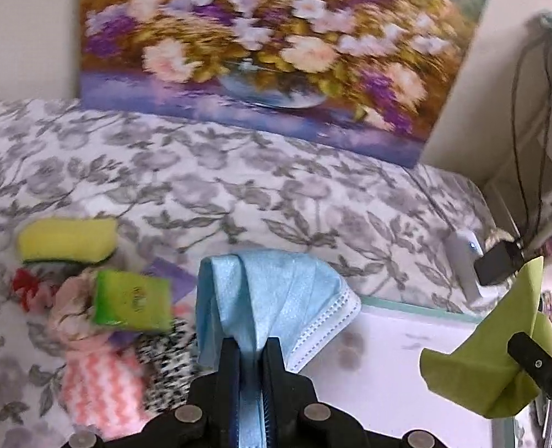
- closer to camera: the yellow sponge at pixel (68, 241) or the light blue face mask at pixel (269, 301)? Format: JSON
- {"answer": "light blue face mask"}
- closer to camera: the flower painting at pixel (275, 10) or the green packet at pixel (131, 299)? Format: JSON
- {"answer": "green packet"}
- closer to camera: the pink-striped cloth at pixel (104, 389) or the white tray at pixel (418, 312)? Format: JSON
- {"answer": "pink-striped cloth"}
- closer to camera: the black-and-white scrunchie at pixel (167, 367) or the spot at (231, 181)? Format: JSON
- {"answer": "black-and-white scrunchie at pixel (167, 367)"}
